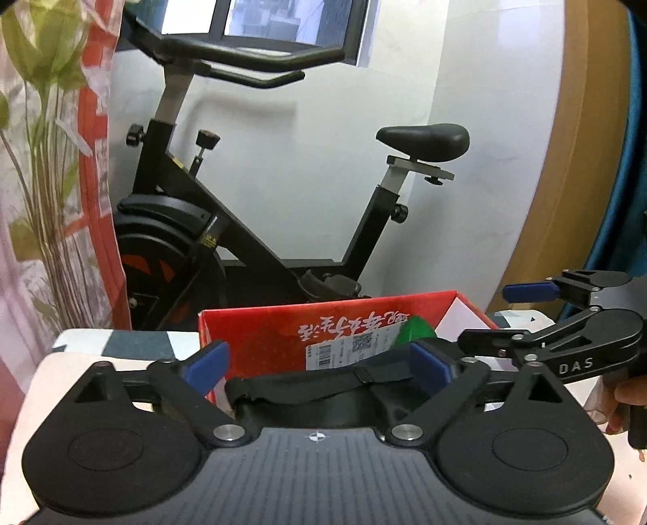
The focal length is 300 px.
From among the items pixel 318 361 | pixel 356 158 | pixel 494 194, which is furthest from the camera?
pixel 356 158

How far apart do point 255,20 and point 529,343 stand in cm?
117.2

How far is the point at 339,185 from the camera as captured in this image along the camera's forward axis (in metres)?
1.00

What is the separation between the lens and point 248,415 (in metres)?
0.19

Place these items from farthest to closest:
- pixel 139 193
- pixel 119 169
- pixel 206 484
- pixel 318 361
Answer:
1. pixel 119 169
2. pixel 139 193
3. pixel 318 361
4. pixel 206 484

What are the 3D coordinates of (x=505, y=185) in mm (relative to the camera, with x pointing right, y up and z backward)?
(469, 219, -639)

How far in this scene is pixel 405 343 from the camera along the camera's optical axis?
0.963 ft

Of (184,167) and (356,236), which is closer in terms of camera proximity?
(184,167)

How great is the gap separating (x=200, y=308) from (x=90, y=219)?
0.42 meters

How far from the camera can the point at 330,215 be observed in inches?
41.43

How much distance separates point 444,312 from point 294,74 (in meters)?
0.73

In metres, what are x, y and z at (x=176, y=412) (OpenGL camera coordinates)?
(-0.038, -0.037, -0.068)

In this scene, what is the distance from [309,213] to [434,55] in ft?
2.47

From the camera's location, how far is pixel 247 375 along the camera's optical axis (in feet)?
0.96

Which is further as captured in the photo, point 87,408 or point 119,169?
point 119,169

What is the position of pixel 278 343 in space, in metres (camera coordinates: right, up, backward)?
(-0.040, -0.068, -0.286)

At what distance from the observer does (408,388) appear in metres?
0.25

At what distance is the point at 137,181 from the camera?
0.59 m

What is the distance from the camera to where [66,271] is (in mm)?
341

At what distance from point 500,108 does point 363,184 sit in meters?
0.54

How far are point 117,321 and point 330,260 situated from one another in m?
0.59

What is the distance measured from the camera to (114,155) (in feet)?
2.44
